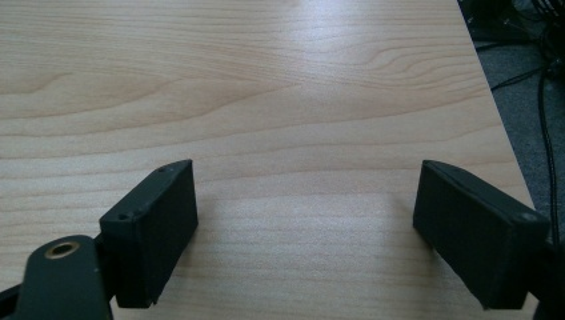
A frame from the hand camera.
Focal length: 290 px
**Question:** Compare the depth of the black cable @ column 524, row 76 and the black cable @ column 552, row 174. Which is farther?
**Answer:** black cable @ column 524, row 76

